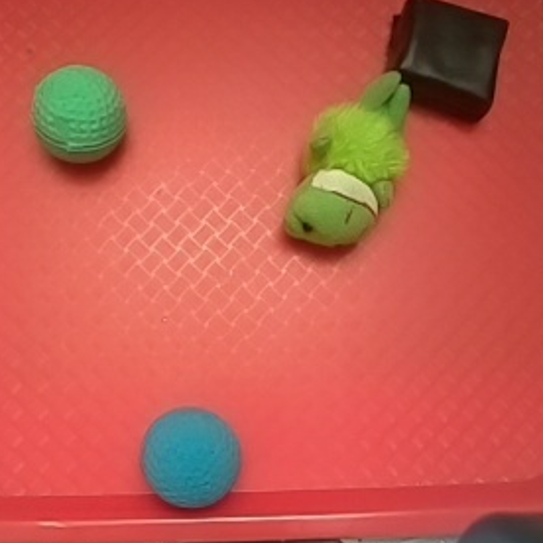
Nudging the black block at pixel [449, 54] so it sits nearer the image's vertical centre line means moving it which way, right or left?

left

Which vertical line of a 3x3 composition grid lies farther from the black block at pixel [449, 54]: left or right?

left

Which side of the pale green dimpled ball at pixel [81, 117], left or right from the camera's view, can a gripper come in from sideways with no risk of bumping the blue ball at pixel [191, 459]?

left

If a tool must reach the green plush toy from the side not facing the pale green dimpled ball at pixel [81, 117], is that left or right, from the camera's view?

right

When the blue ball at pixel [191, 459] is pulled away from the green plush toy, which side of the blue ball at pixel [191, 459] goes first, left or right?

left

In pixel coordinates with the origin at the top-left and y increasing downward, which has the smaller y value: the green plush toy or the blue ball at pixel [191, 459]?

the green plush toy

